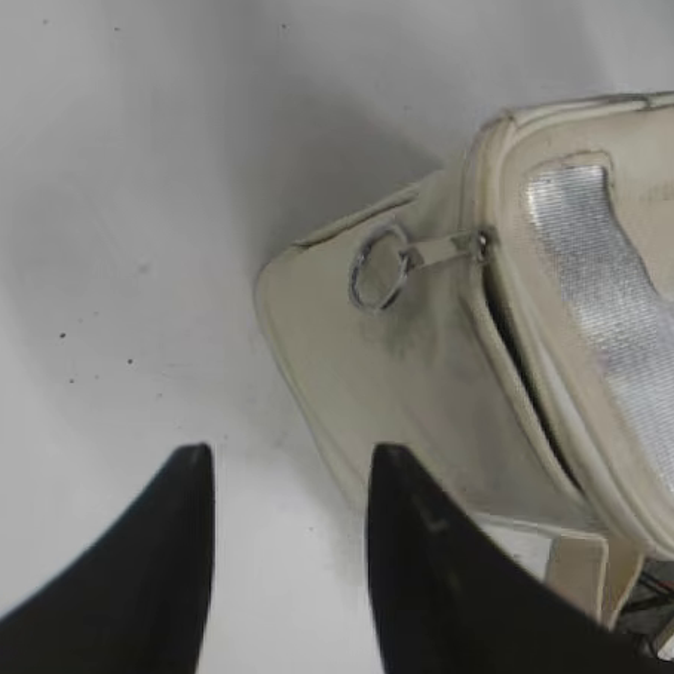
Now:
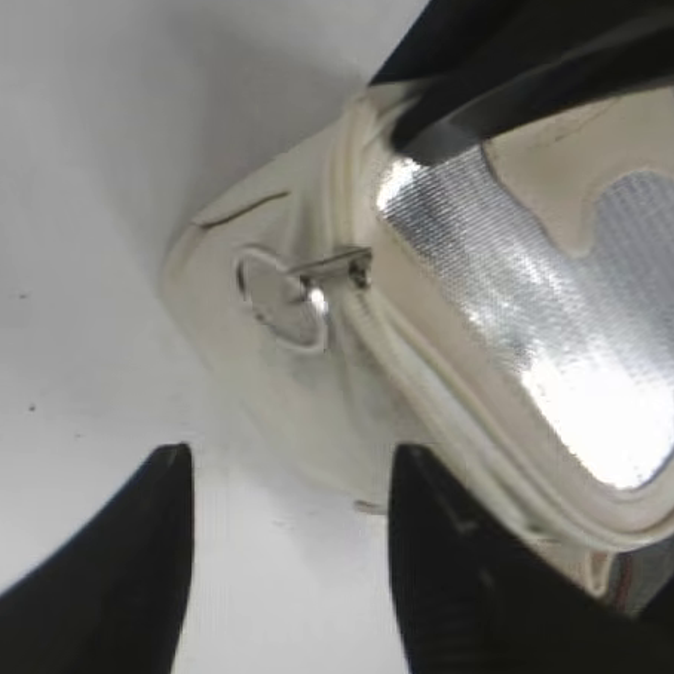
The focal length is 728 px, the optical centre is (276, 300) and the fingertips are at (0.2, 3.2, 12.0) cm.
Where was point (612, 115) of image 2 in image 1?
out of view
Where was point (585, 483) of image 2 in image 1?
[653, 491]
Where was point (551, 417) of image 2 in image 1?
[632, 426]
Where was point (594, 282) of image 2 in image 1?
out of view
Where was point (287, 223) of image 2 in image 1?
[415, 216]
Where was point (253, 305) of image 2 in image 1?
[358, 288]
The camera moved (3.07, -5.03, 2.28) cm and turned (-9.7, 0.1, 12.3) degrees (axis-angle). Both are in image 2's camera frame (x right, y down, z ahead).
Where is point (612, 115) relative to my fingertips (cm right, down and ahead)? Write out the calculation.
In image 1: out of view, so can't triangulate
Estimated depth ≈ 20.5 cm
Right of the camera = (x - centre x) · depth / focal length = (612 - 276) · 20.5 / 728 = 9.5 cm
Down from the camera = (y - centre y) · depth / focal length = (115 - 300) · 20.5 / 728 = -5.2 cm
From the fingertips = (right, down, depth) - fingertips = (9.5, -5.2, 20.5) - (0.2, 3.2, 12.0) = (9.3, -8.4, 8.5) cm
Is that point where the fingertips would close? no
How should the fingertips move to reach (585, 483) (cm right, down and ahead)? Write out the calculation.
In image 1: (653, 491)
Lens distortion: small
Corrected for the turn = (653, 491) rotated by (9.7, -0.1, -12.3) degrees = (662, 283)
Shift in y = 283 - 483 = -200 px
Pixels from centre = 283 - 300 = -17 px
Depth = (focal length · move down - pixels from centre · move ahead) / shift = (728 · (-5.03) - (-17) · 2.28) / (-200) = (-3661.84 - (-38.76)) / (-200) = -3623.08 / (-200) = 18.1 cm
Right of the camera = (x - centre x) · depth / focal length = (585 - 276) · 18.1 / 728 = 7.7 cm
Down from the camera = (y - centre y) · depth / focal length = (483 - 300) · 18.1 / 728 = 4.5 cm
From the fingertips = (right, down, depth) - fingertips = (7.7, 4.5, 18.1) - (0.2, 3.2, 12.0) = (7.5, 1.3, 6.1) cm
Is that point where the fingertips would close? no
